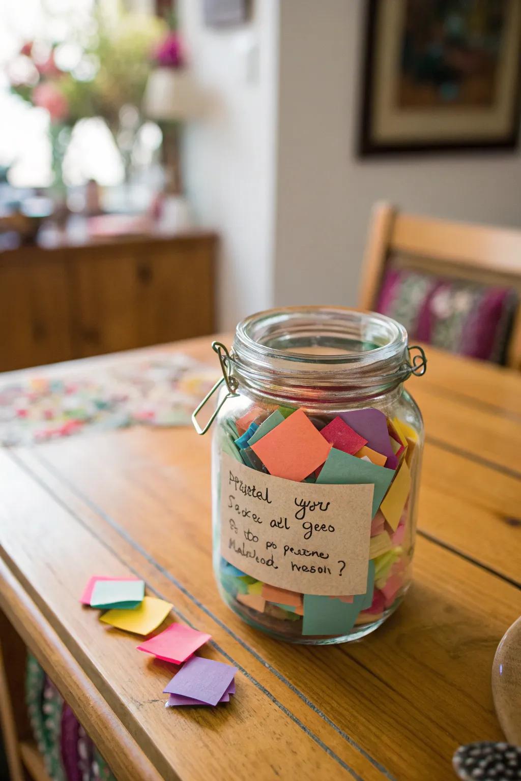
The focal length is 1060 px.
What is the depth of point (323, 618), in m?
0.576
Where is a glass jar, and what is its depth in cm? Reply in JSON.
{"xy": [316, 471], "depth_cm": 55.8}
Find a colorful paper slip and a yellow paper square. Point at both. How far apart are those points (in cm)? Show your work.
Colorful paper slip: pixel (293, 448), depth ≈ 55.6 cm
Yellow paper square: pixel (397, 496), depth ≈ 57.2 cm
Offset across the image ≈ 6.2 cm
Depth offset = 57.2 - 55.6 = 1.6 cm
Total distance = √(offset across the image² + depth offset²) = √(6.2² + 1.6²) = 6.4 cm
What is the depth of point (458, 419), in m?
0.900
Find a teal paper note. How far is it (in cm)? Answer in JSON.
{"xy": [355, 474], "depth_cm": 55.5}
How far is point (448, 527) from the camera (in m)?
0.710
